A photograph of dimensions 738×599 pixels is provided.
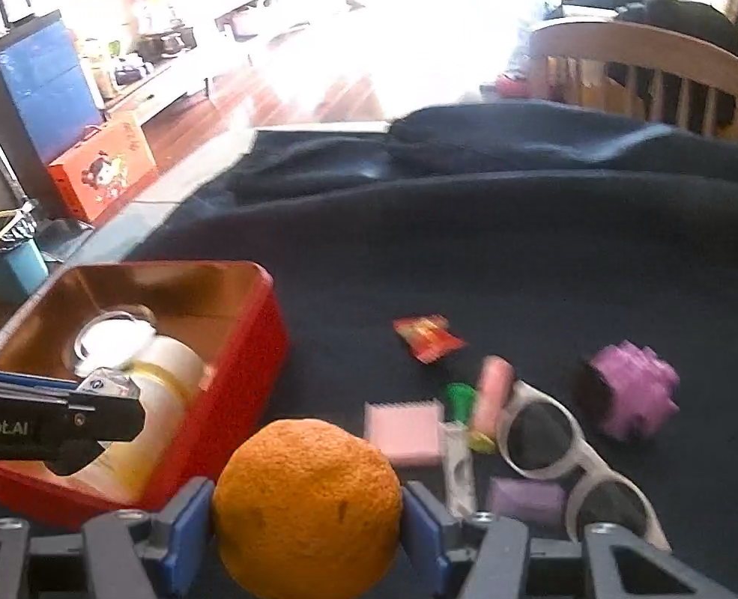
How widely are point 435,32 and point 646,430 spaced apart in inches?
149.76

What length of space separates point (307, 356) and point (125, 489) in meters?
0.16

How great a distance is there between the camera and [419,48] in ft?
11.18

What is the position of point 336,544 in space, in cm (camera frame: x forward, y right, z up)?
(10.6, -0.6, -5.0)

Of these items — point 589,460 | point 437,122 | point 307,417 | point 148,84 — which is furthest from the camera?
point 148,84

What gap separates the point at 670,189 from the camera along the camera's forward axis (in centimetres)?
38.3

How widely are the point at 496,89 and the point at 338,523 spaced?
8.829ft

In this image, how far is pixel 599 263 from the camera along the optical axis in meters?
0.39

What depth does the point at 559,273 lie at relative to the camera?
39.4cm

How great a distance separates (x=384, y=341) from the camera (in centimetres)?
37.5

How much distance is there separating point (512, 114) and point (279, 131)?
27.1 cm

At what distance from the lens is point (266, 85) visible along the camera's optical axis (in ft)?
10.72

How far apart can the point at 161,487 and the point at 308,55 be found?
3.86 m

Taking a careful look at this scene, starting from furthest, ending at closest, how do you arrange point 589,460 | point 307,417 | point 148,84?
point 148,84 → point 307,417 → point 589,460

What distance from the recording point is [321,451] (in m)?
0.12

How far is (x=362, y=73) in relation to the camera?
10.435 ft

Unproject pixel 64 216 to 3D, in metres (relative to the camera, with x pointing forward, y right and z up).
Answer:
(2.122, -1.284, 0.385)

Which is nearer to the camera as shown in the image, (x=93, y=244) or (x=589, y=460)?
(x=589, y=460)

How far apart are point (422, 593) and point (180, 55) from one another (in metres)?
3.23

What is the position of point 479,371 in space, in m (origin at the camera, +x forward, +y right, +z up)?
(0.344, 0.070, -0.044)

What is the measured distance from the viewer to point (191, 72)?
9.524 feet

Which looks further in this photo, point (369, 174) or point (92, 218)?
point (92, 218)

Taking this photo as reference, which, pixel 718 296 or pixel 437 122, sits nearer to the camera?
pixel 718 296
